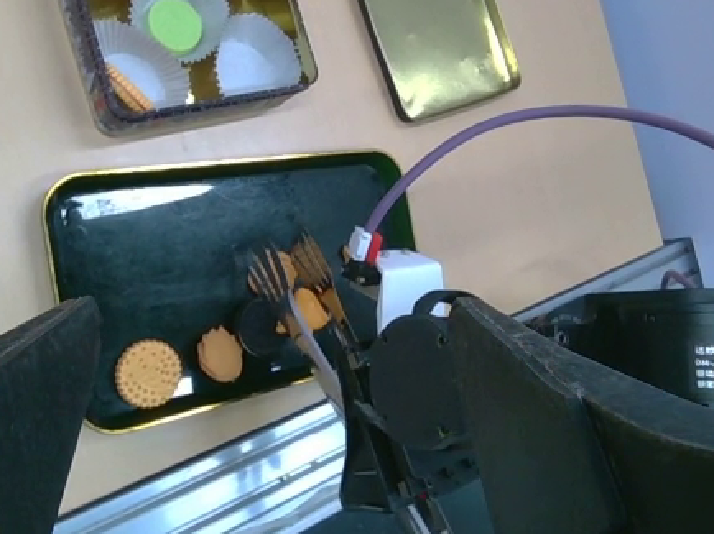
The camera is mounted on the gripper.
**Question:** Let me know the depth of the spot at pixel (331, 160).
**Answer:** Roughly 55.9 cm.

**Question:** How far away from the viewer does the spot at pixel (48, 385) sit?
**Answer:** Roughly 11.8 cm.

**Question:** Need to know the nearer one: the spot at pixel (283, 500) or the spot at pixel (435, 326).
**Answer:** The spot at pixel (435, 326).

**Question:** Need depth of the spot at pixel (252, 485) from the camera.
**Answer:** Roughly 50.7 cm.

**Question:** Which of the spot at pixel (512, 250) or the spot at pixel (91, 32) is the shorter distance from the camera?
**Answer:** The spot at pixel (91, 32).

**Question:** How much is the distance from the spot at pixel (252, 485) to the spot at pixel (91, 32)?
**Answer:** Roughly 35.7 cm.

